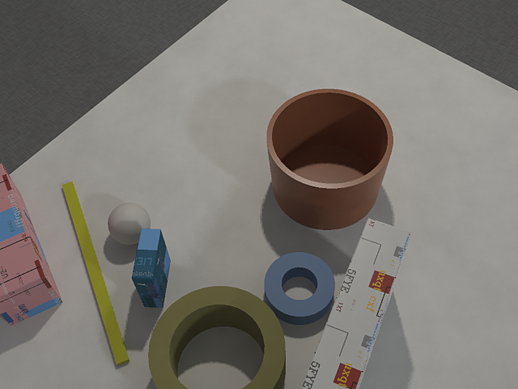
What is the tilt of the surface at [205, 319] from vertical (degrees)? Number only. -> 0
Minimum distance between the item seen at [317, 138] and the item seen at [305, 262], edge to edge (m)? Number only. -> 0.036
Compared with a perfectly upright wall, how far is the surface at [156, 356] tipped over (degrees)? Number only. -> 90
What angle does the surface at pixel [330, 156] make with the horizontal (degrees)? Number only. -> 0
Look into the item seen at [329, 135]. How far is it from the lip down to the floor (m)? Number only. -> 0.076
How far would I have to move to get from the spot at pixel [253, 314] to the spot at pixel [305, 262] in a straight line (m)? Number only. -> 0.082
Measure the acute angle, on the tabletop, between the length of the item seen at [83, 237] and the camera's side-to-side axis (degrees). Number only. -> 67
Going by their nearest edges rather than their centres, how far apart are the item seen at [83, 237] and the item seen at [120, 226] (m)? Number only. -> 0.022
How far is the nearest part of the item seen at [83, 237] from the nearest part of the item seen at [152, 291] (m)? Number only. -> 0.027
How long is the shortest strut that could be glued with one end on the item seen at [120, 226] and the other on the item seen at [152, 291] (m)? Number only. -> 0.016
